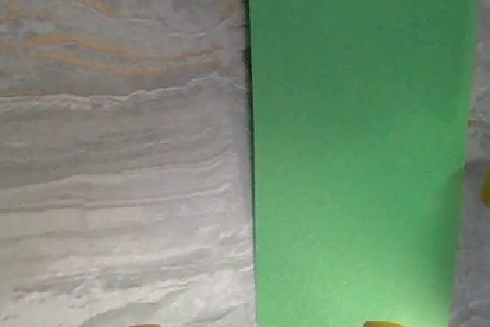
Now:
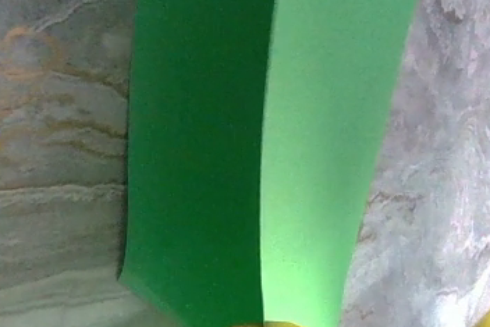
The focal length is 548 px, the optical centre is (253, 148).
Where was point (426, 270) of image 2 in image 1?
out of view
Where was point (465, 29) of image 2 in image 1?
out of view
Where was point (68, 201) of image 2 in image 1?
[66, 109]
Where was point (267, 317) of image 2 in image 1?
moved
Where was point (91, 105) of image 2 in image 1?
[70, 20]
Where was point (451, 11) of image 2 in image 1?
out of view
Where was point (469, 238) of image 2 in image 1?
out of view
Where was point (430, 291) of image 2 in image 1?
out of view
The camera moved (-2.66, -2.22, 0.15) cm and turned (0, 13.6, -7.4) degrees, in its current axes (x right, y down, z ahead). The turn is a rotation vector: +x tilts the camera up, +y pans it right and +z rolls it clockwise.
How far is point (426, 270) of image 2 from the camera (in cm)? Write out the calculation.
Match in image 1: out of view, so can't triangulate
Depth by eye: about 28.5 cm
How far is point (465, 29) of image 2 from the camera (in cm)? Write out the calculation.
Match in image 1: out of view, so can't triangulate
Depth by eye: about 22.4 cm
